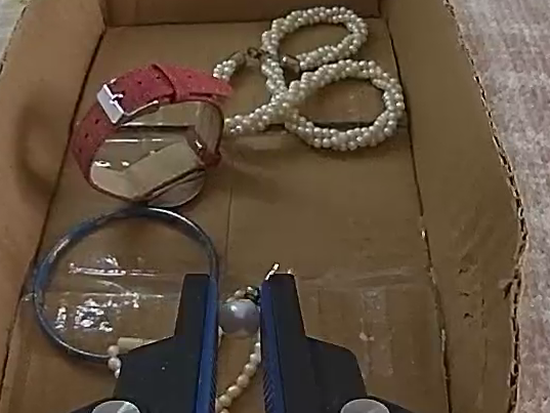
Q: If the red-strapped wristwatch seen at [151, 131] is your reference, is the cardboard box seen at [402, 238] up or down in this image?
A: Down.
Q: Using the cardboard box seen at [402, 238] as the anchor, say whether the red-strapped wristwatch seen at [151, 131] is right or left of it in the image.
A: Left.
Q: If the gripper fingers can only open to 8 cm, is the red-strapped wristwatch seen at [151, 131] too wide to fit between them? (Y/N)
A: N.
